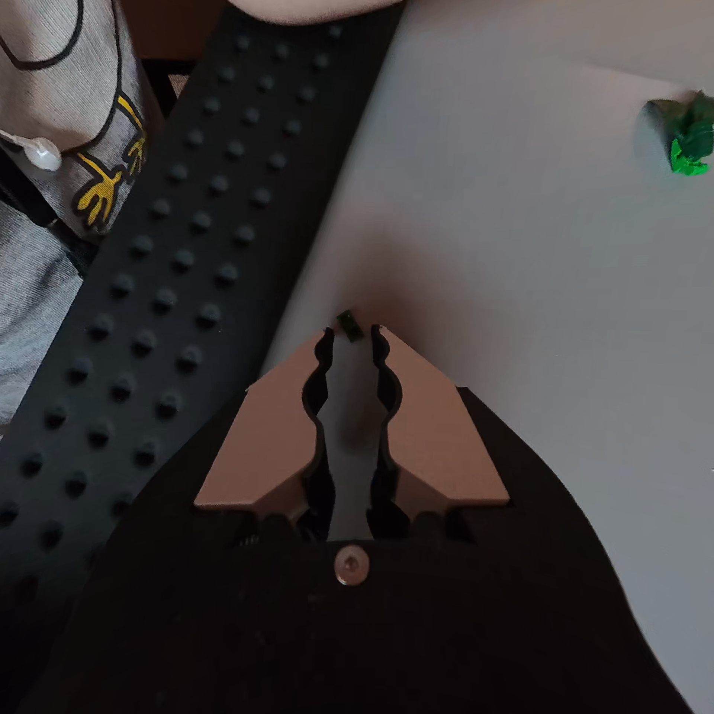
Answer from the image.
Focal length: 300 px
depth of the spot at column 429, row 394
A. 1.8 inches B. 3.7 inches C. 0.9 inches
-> B
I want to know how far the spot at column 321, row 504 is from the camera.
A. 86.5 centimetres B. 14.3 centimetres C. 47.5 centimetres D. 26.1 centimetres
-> B
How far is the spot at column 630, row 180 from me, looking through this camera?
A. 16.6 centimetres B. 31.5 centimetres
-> A
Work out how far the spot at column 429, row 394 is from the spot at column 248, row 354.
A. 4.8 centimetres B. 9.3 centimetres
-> B
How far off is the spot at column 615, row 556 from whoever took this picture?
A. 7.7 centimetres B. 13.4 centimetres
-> B
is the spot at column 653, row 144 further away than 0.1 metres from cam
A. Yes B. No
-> A
